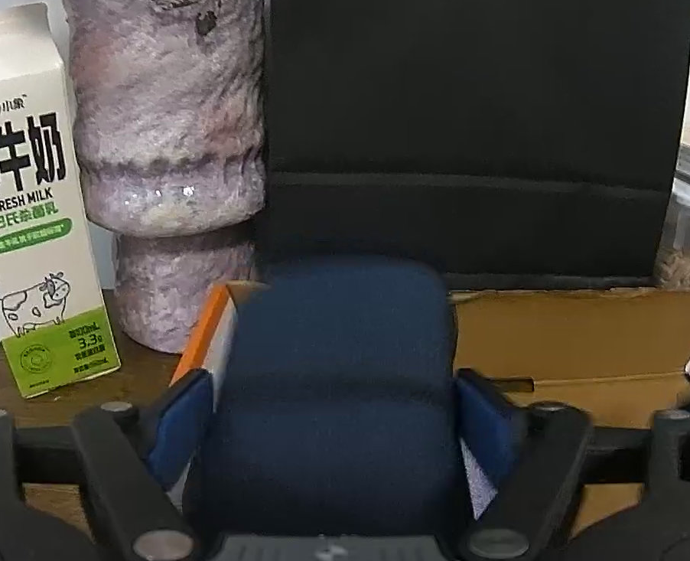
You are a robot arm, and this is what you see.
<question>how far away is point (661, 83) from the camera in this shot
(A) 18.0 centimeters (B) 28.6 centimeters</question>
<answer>(B) 28.6 centimeters</answer>
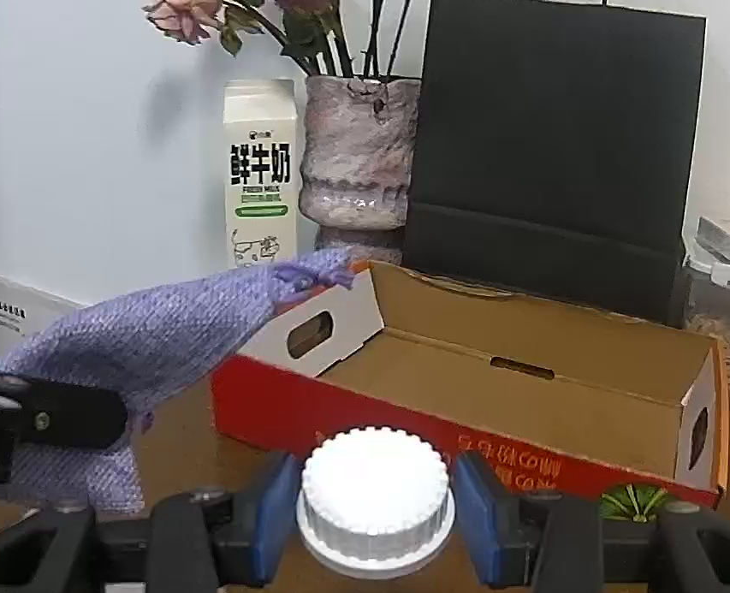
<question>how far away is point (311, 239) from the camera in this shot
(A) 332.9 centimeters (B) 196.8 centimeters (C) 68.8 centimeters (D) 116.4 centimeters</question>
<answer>(C) 68.8 centimeters</answer>
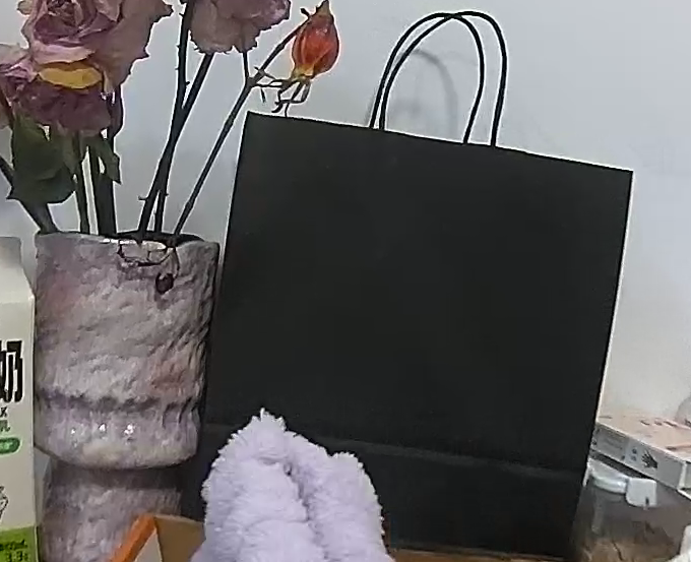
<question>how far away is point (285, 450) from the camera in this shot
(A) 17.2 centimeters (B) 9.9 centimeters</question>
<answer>(A) 17.2 centimeters</answer>
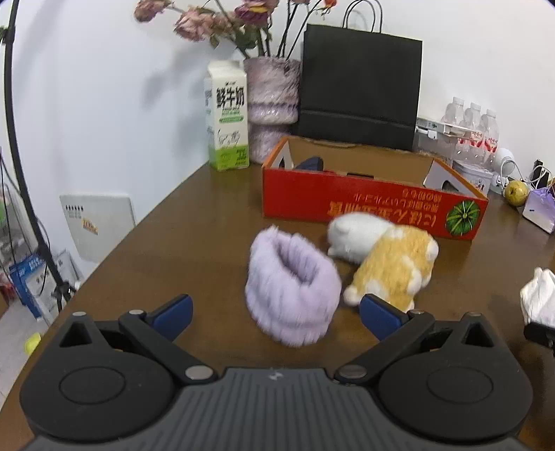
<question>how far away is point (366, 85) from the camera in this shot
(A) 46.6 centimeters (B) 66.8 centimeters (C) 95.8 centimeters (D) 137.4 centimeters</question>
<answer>(A) 46.6 centimeters</answer>
